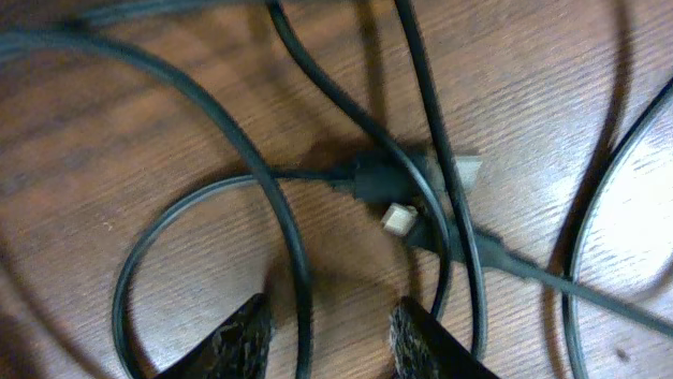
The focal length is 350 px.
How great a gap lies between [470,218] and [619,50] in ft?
0.187

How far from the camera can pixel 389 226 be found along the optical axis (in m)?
0.094

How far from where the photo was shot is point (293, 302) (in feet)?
0.327

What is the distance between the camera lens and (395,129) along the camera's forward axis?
9.1 centimetres

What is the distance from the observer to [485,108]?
0.296ft

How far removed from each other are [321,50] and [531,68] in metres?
0.054

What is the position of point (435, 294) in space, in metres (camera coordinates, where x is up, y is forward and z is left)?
(-0.030, 0.100, -0.028)

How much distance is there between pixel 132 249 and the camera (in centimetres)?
9.6

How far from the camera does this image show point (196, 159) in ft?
0.301

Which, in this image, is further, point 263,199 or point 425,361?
point 263,199

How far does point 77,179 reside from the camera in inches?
3.64

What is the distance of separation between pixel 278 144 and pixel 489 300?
0.075 metres

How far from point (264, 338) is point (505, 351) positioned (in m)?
0.072

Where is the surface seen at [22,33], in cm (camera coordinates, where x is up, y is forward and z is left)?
(3.8, 8.5, 7.6)

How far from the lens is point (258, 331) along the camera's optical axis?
76 mm

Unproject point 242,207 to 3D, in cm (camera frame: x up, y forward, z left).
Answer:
(-0.5, 9.4, 2.5)

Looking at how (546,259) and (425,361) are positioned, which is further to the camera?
(546,259)

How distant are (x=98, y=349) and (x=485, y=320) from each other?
11.3cm

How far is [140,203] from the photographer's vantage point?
3.69 inches

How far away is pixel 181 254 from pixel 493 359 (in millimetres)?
96
